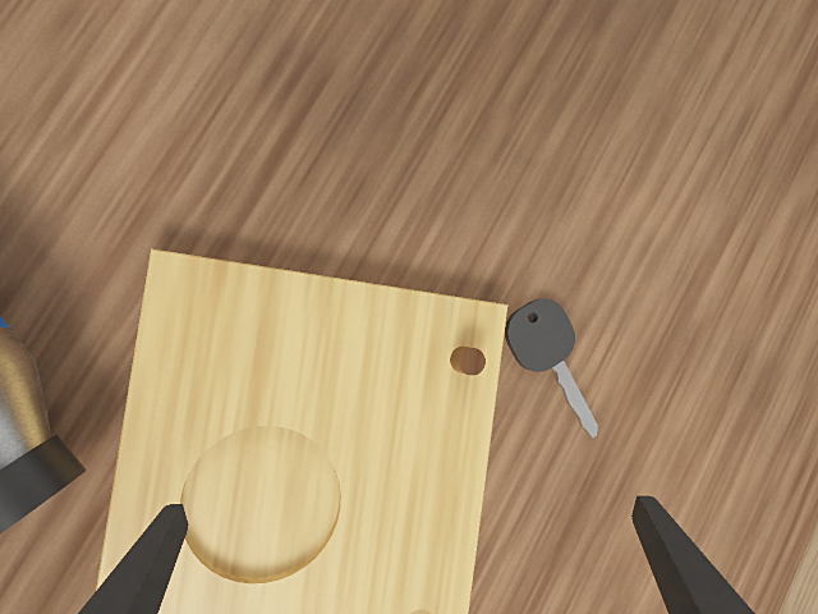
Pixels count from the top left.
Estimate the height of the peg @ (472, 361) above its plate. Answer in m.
0.010 m.
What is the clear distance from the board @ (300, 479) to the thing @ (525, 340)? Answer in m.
0.004 m.
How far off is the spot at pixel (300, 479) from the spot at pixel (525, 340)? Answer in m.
0.093 m.
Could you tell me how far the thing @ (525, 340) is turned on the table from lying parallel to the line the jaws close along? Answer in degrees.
62°.
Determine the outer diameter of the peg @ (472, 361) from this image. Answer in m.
0.009 m.
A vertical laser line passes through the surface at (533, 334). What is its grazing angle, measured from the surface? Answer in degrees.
90°.
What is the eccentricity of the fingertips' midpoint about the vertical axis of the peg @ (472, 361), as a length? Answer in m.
0.045 m.
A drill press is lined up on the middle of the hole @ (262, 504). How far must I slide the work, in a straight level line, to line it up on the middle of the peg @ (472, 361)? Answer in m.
0.080 m.
